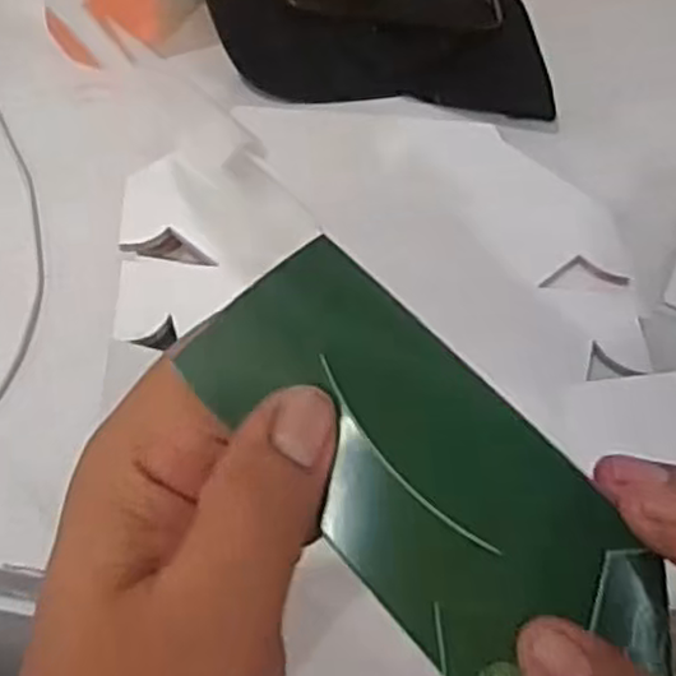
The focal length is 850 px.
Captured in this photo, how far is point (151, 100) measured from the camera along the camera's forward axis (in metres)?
0.515

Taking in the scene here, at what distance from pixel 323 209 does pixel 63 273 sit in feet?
0.510

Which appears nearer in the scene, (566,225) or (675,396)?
(675,396)

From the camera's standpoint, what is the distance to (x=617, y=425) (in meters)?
0.446

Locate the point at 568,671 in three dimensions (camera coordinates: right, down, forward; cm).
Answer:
(4.6, 6.7, 19.3)

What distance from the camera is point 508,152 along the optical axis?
534mm

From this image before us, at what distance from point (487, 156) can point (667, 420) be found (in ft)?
0.613

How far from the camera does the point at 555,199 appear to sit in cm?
52.8

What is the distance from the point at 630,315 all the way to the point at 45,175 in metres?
0.343

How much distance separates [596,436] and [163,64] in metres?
0.334

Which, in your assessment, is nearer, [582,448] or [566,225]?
[582,448]

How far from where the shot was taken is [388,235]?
502 mm

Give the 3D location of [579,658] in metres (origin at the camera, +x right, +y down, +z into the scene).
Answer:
(0.049, 0.065, 0.194)

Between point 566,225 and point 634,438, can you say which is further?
point 566,225

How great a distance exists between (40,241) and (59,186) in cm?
3.8

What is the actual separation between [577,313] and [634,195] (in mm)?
136

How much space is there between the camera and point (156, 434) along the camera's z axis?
202mm

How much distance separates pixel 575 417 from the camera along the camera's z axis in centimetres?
45.1

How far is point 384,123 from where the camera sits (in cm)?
53.0

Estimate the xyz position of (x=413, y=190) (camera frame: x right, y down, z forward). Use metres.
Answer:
(0.045, -0.090, 0.519)

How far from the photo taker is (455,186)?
52.4 centimetres
